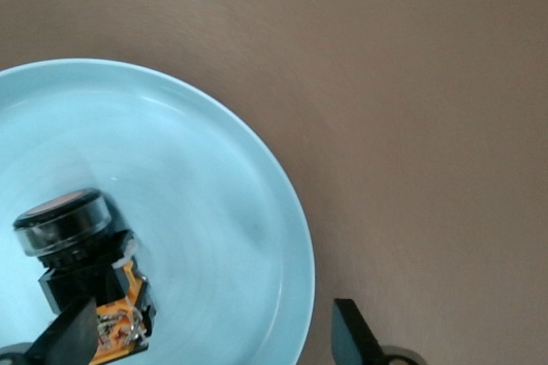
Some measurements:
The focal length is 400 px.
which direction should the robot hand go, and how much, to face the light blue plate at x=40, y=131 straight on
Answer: Adjust 7.6 cm to the left and 7.8 cm up.
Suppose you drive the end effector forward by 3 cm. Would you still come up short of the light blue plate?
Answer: No
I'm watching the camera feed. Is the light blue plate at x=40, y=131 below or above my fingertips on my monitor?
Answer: The light blue plate at x=40, y=131 appears above the fingertips in the picture.
